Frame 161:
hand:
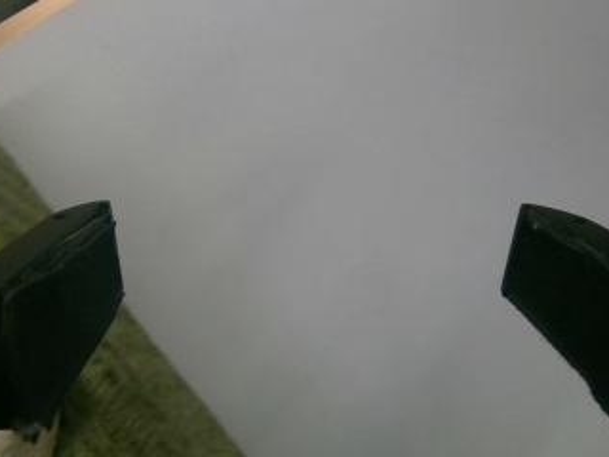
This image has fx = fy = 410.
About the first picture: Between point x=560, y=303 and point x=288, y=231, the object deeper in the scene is point x=288, y=231.
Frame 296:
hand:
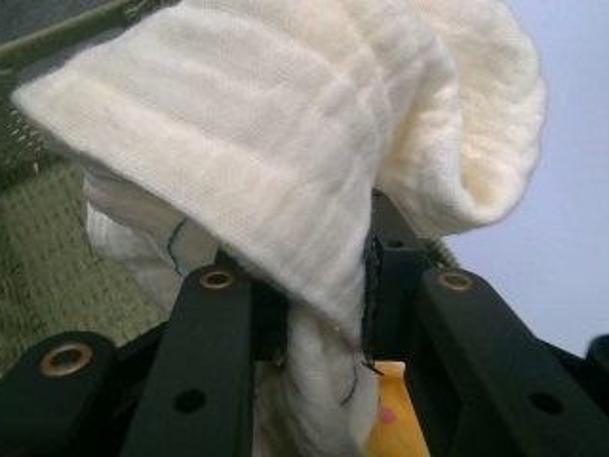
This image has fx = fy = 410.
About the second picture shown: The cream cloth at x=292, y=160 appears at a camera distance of 8.1 cm.
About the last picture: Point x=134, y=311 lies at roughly 31.5 cm from the camera.
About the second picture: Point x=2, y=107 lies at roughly 28.9 cm from the camera.
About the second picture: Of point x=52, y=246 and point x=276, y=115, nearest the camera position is point x=276, y=115.
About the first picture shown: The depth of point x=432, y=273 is 26.8 cm.
